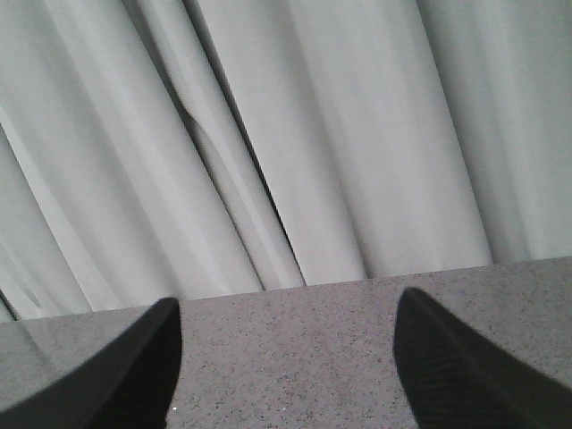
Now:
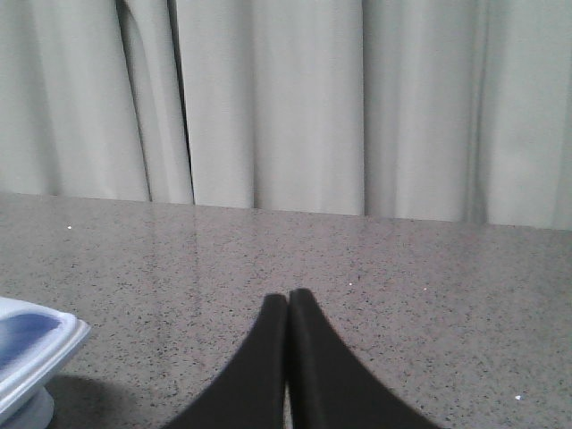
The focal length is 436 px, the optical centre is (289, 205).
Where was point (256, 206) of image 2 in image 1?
[369, 276]
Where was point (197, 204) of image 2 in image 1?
[309, 285]
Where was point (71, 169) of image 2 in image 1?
[185, 274]
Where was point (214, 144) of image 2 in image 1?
[309, 227]
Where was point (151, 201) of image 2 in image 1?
[265, 290]
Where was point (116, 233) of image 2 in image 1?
[244, 347]
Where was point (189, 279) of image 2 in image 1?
[332, 407]
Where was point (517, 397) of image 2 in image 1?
out of view
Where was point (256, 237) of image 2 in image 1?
[383, 325]
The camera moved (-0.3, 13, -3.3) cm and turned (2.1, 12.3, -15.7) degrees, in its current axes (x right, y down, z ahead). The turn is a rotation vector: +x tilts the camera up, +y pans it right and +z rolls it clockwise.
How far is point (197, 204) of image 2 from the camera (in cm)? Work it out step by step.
Same point in image 1: (309, 285)
Lens distortion: small
Corrected for the turn = (309, 285) rotated by (-2.1, -12.3, 15.7) degrees = (190, 293)
Shift in y = 293 - 204 = 89 px
Pixels from centre = 293 - 205 = 88 px
Depth = (focal length × move down - pixels from centre × move ahead) / shift = (436 × 13 - 88 × (-3.3)) / 89 = (5668 - (-290.4)) / 89 = 5958.4 / 89 = 66.9 cm
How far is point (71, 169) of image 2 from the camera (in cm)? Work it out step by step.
Same point in image 1: (185, 274)
Lens distortion: small
Corrected for the turn = (185, 274) rotated by (-2.1, -12.3, 15.7) degrees = (60, 250)
Shift in y = 250 - 169 = 81 px
Pixels from centre = 250 - 205 = 45 px
Depth = (focal length × move down - pixels from centre × move ahead) / shift = (436 × 13 - 45 × (-3.3)) / 81 = (5668 - (-148.5)) / 81 = 5816.5 / 81 = 71.8 cm
